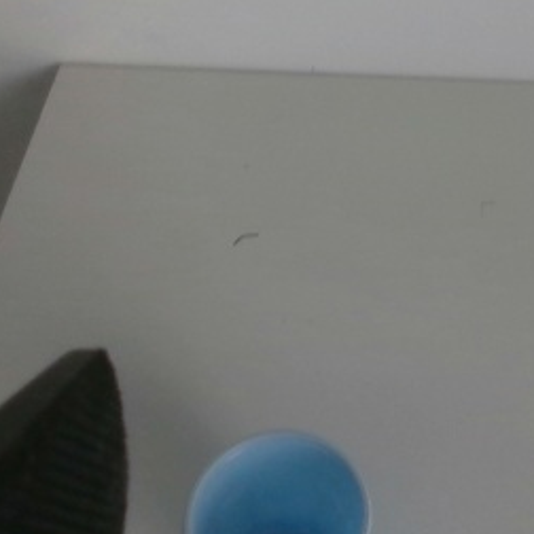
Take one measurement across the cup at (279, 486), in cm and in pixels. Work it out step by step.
Real span ≈ 6.5 cm
Opposite edges: (196, 486), (361, 486)
Span in pixels = 361 - 196 = 165 px
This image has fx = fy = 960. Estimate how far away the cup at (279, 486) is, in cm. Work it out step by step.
Depth = focal length × real span / span in pixels = 960 × 6.5 / 165 = 37.8 cm
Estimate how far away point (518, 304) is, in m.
0.542
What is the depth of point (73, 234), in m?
0.566
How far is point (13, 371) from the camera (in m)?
0.501
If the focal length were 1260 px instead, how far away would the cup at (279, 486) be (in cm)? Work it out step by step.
Depth = focal length × real span / span in pixels = 1260 × 6.5 / 165 = 49.6 cm
